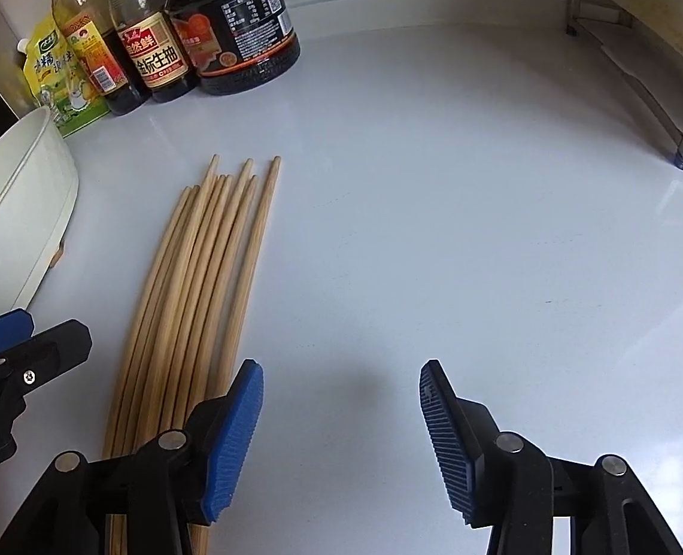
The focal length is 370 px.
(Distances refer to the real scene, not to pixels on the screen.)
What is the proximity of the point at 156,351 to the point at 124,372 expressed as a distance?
2.8cm

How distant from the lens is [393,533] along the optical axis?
0.369 ft

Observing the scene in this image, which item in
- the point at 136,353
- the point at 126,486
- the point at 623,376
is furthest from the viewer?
the point at 136,353

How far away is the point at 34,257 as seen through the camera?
0.203m

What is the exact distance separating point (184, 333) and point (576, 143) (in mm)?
256

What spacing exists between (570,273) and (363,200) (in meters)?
0.114

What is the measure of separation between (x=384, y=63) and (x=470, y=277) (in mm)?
214

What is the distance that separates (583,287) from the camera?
0.146m

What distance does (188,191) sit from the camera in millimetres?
228

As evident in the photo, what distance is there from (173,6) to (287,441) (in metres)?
0.325

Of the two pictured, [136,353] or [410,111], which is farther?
[410,111]

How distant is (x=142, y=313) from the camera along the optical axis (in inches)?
7.15

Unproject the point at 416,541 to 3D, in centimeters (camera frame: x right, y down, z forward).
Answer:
(2.8, 9.8, 10.9)

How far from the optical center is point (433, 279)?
164 mm

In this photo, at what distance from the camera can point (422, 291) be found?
0.162m

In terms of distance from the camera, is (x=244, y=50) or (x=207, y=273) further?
(x=244, y=50)

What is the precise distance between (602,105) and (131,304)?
13.96 inches

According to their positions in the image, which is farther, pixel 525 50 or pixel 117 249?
pixel 525 50

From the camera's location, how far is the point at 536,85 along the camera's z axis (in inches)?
8.93

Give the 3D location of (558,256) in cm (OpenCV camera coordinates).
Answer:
(10.5, -1.1, 15.6)

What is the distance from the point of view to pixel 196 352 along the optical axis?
162 mm

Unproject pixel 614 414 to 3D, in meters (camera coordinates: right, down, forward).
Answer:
(0.114, 0.056, 0.115)

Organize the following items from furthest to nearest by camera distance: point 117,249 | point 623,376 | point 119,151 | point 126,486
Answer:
1. point 119,151
2. point 117,249
3. point 623,376
4. point 126,486
